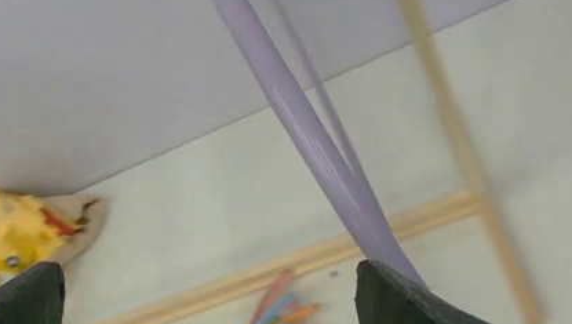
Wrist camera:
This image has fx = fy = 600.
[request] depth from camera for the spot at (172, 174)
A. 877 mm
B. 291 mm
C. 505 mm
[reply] A
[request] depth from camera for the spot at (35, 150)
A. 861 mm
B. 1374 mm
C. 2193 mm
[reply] A
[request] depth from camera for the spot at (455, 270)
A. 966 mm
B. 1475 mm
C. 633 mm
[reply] C
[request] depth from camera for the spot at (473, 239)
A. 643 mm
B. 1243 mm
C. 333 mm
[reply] A
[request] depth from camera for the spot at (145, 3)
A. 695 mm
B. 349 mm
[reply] A
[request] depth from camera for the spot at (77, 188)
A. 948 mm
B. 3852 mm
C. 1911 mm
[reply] A
